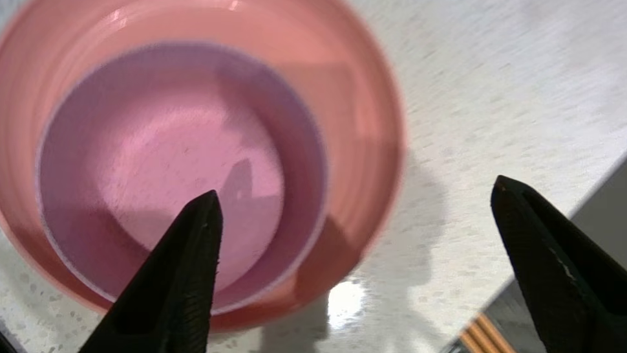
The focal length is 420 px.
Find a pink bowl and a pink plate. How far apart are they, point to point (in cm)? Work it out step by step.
Pink bowl: pixel (182, 122), depth ≈ 23.2 cm
Pink plate: pixel (87, 20), depth ≈ 22.4 cm
Difference in the image plane ≈ 7.1 cm
Depth difference = 23.2 - 22.4 = 0.8 cm
Distance = √(difference in the image plane² + depth difference²) = √(7.1² + 0.8²) = 7.1 cm
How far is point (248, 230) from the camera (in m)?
0.23
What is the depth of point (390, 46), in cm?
28.1
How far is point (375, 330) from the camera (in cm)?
25.0
